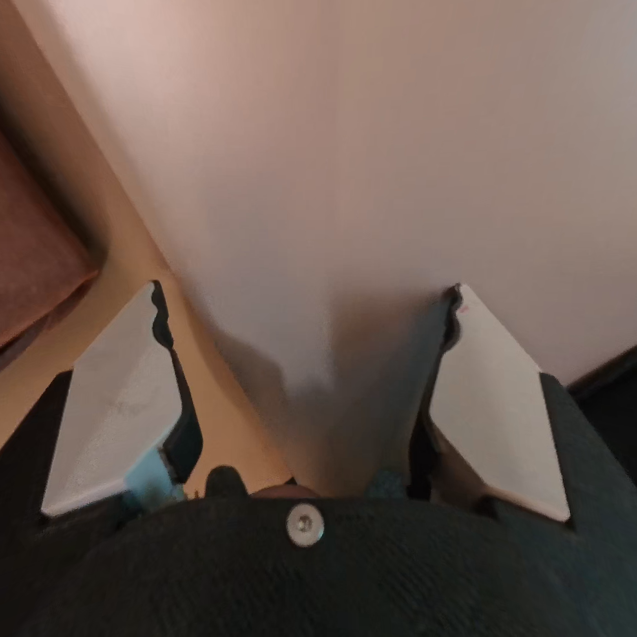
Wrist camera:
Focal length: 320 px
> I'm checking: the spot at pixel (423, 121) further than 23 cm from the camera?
nope
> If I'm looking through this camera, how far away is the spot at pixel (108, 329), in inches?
3.7 in
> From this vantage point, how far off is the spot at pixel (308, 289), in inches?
5.3 in
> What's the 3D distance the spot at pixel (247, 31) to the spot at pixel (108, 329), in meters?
0.105 m
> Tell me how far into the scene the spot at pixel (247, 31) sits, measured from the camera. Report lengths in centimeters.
9.7 cm
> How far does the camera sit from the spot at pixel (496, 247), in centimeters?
14.4 cm
